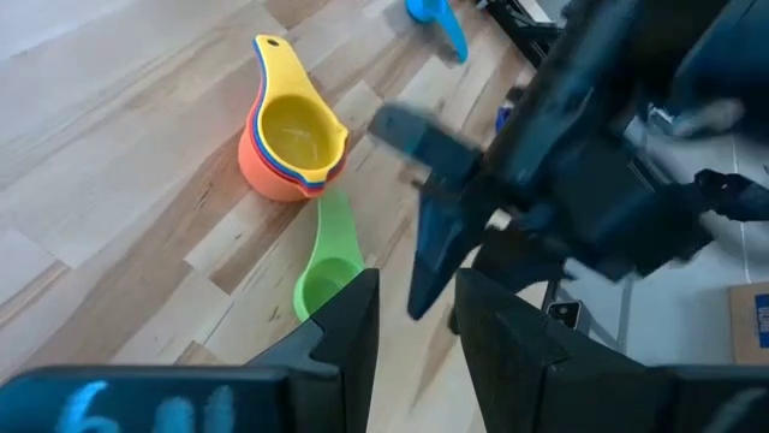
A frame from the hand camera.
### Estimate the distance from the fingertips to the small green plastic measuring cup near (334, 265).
Roughly 0.233 meters.

